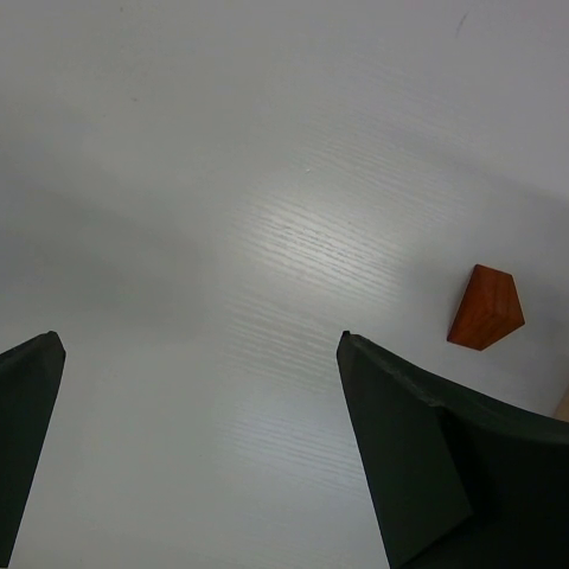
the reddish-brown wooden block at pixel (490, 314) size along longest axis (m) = 0.056
